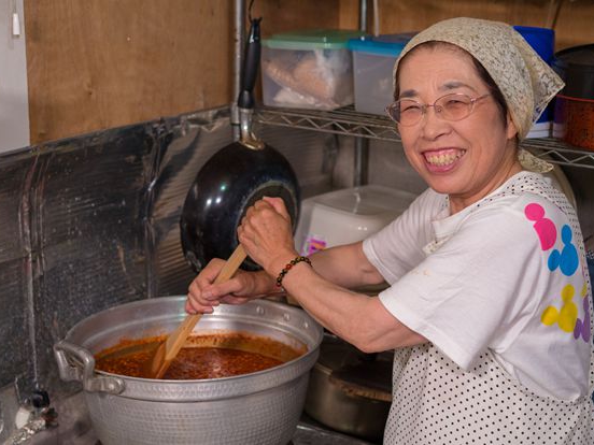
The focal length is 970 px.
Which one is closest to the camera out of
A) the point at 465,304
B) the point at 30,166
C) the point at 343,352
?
the point at 465,304

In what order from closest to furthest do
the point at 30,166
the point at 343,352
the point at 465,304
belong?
the point at 465,304 → the point at 30,166 → the point at 343,352

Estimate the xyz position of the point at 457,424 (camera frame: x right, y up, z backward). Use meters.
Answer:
(0.24, -0.30, -1.45)

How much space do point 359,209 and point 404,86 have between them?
861 mm

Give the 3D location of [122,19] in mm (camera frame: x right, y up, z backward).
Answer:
(-353, 409, -1953)

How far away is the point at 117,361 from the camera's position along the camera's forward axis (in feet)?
5.91

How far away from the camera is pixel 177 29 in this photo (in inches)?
82.7

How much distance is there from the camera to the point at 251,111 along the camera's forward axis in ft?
6.98

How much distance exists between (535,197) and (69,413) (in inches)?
42.8

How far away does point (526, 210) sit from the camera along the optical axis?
1.34 meters

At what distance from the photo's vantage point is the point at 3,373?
185cm

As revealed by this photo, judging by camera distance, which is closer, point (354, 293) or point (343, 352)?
point (354, 293)

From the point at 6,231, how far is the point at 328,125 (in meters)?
0.72

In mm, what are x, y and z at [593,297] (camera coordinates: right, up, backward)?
(531, -134, -1732)

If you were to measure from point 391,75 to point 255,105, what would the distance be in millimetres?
325

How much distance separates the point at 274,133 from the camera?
2.44m

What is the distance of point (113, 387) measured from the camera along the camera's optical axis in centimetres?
154

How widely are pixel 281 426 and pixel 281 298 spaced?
645mm

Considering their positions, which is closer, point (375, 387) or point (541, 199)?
point (541, 199)

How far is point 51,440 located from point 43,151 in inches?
22.4

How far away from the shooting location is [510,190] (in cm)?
140

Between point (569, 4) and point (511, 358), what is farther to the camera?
point (569, 4)

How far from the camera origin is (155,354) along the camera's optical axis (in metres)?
1.78
